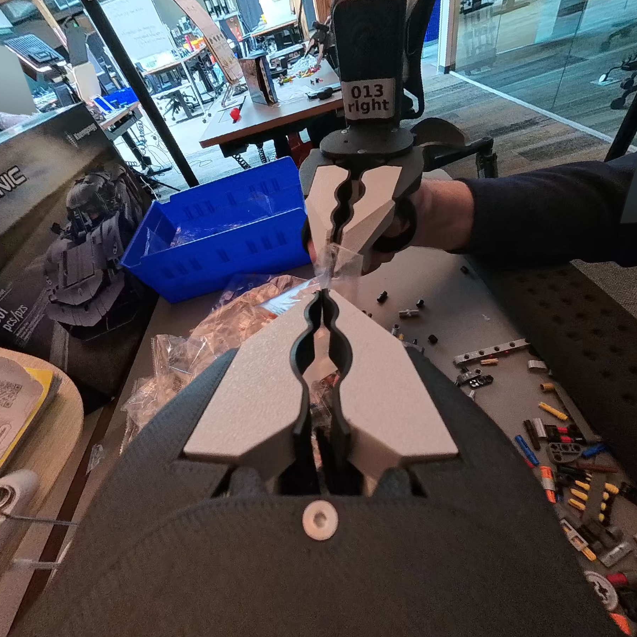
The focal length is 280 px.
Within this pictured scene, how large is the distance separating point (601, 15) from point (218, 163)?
411.8 cm

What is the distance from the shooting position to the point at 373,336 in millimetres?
100

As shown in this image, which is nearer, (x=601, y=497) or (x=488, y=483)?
(x=488, y=483)

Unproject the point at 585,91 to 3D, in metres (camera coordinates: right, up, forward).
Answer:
(2.093, 1.773, 2.220)

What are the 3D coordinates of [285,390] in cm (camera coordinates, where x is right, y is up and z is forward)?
(-0.9, -2.0, 7.9)

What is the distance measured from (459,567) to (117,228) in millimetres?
570

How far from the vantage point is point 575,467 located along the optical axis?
22.0 centimetres

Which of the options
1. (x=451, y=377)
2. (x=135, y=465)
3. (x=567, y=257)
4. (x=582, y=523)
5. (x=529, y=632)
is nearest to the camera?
(x=529, y=632)

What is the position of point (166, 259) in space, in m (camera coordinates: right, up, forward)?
(-0.223, 0.087, 0.423)

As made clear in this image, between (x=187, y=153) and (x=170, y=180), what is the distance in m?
0.95

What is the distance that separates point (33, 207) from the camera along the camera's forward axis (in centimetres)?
34.1

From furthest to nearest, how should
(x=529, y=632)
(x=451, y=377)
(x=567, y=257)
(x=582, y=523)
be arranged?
(x=567, y=257)
(x=451, y=377)
(x=582, y=523)
(x=529, y=632)

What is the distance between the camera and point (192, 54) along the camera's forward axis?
4.54m

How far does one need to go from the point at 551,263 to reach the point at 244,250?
40.3 cm

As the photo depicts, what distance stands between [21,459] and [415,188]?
0.28 m

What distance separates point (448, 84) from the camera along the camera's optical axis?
312.7 centimetres

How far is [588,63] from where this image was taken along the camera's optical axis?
2.54m

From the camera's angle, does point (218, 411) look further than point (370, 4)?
No

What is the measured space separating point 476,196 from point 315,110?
131.4cm

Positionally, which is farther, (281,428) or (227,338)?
(227,338)

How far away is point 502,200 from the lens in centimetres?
30.3

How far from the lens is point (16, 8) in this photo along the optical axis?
200.98 inches

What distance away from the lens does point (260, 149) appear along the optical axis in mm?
2376
